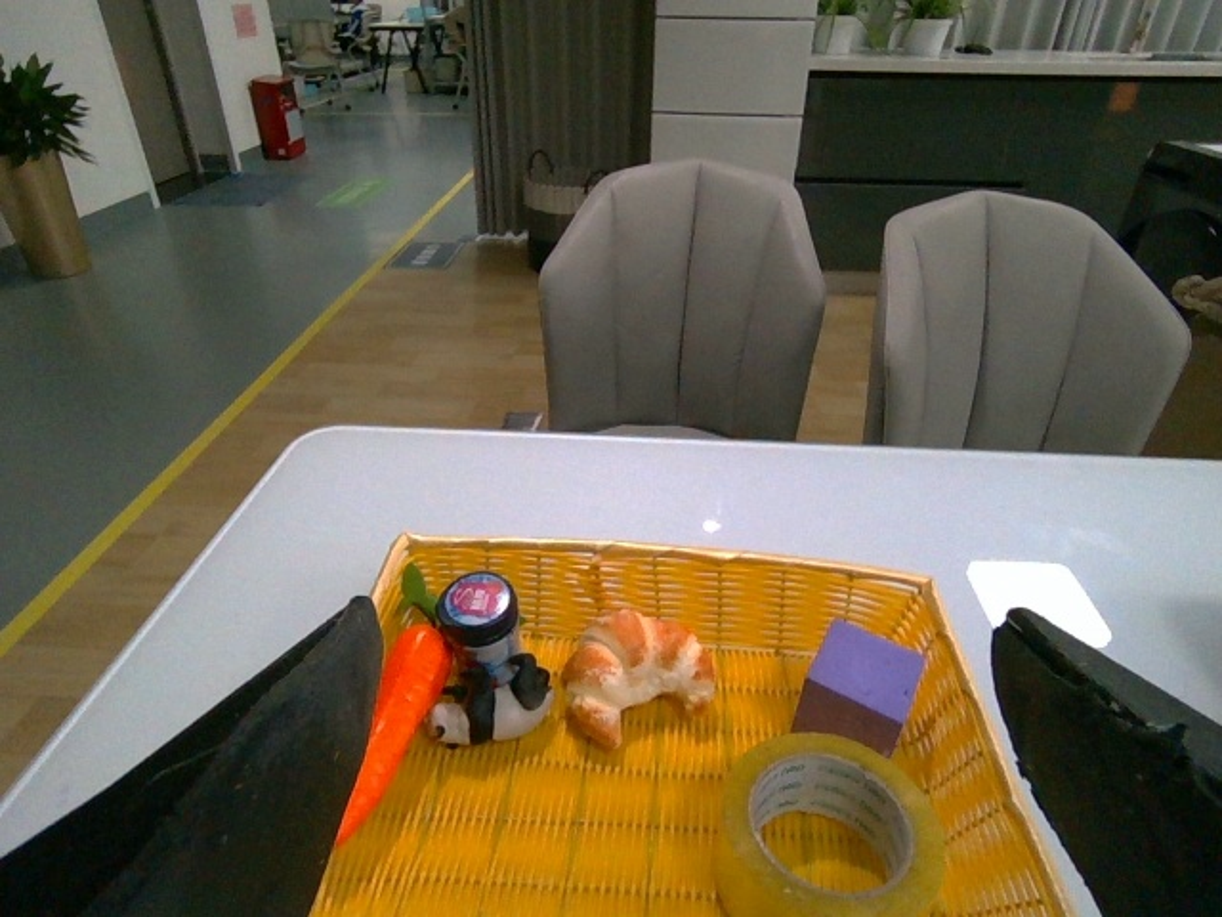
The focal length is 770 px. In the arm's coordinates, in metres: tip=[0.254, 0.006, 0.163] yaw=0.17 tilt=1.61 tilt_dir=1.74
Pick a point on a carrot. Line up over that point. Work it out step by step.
Carrot: pixel (398, 717)
Where the gripper would land: below the picture
Gap right in the picture ≈ -0.119 m
Gap up in the picture ≈ 0.239 m
Picture right, in the arm's axes = (cos(yaw), sin(yaw)) = (cos(0.17), sin(0.17)) = (0.986, 0.169)
Picture up, in the arm's axes = (-sin(yaw), cos(yaw)) = (-0.169, 0.986)
Move = gap right × picture right + gap up × picture up = -0.119 × (0.986, 0.169) + 0.239 × (-0.169, 0.986) = (-0.158, 0.216) m
Goal = tip + move = (0.254, 0.006) + (-0.158, 0.216) = (0.096, 0.222) m
Distance to move = √((-0.158)² + 0.216²) = 0.268 m
Lined up to begin with (within 0.02 m)? 0.268 ≥ 0.02, so no
